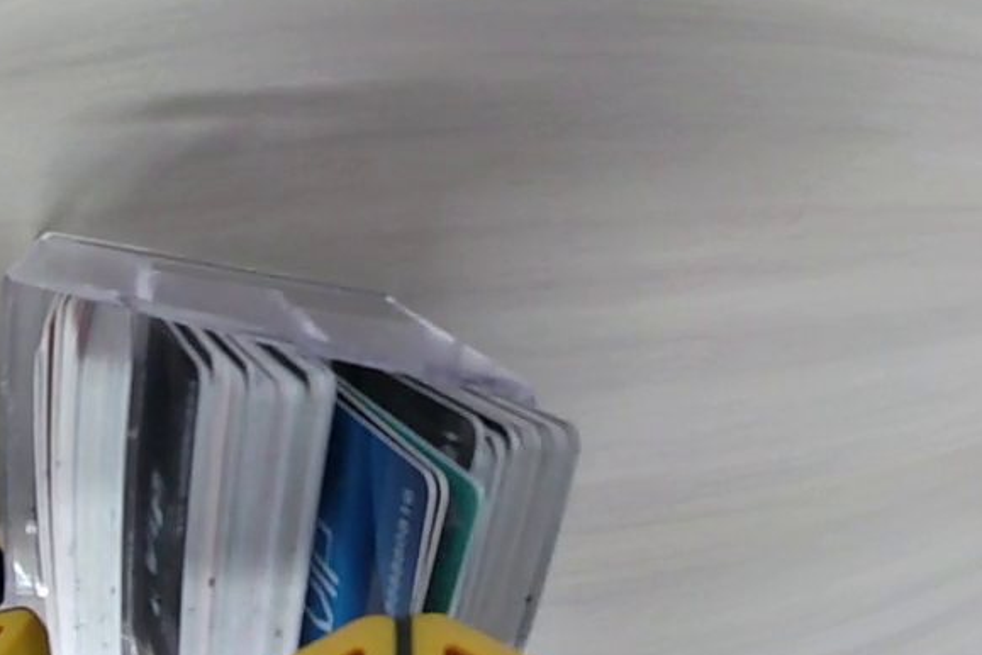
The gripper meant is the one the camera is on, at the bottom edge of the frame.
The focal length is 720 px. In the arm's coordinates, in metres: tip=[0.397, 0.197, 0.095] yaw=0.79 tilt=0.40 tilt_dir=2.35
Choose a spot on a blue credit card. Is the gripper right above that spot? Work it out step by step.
Blue credit card: pixel (345, 531)
Where the gripper would land: (423, 469)
Offset right in the image ≈ -0.012 m
Offset up in the image ≈ 0.015 m, after correcting for the viewing angle (in raw pixels, the point is below the landing spot)
Image right, in the arm's axes = (cos(yaw), sin(yaw)) = (cos(0.79), sin(0.79)) = (0.704, 0.710)
Image up, in the arm's axes = (-sin(yaw), cos(yaw)) = (-0.710, 0.704)
Move = offset right × image right + offset up × image up = -0.012 × (0.704, 0.710) + 0.015 × (-0.710, 0.704) = (-0.019, 0.002) m
Goal = tip + move = (0.397, 0.197) + (-0.019, 0.002) = (0.378, 0.199) m
Distance to move = √((-0.019)² + 0.002²) = 0.019 m
Lined up (within 0.02 m)? 0.019 < 0.02, so yes
